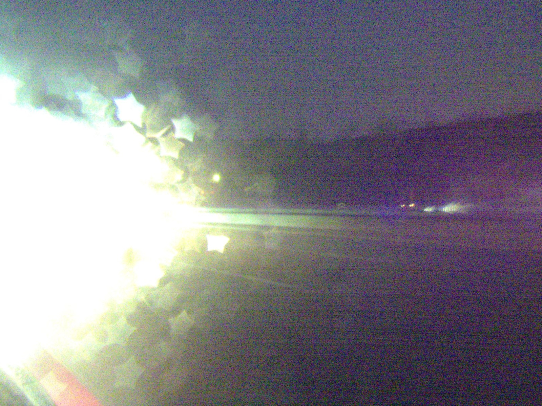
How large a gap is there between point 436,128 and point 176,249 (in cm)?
4423

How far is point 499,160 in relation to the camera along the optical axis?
35.3 m

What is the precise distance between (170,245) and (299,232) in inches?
273

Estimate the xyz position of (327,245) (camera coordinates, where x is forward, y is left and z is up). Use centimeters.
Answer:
(1196, -201, -149)

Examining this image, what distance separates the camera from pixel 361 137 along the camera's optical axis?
175 ft

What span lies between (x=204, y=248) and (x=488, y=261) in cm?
848

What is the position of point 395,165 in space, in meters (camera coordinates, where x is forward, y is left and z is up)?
(45.57, -17.02, 4.93)

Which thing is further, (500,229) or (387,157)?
(387,157)

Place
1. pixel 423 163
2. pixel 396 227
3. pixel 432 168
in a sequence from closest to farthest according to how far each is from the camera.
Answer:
pixel 396 227, pixel 432 168, pixel 423 163

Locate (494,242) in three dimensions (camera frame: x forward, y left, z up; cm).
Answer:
(1129, -766, -131)

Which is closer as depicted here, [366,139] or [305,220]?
[305,220]

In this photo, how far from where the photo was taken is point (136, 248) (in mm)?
11825

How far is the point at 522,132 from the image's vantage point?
31943 millimetres

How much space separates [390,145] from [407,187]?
10659 millimetres

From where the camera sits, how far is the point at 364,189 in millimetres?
46213

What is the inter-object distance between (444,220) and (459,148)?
120ft

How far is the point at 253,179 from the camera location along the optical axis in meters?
67.6

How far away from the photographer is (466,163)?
124ft

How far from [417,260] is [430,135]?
38.6 metres

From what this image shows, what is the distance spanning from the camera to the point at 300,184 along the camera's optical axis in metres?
57.0

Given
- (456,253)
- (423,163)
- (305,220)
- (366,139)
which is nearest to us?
(456,253)

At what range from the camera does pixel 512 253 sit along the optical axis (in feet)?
32.1
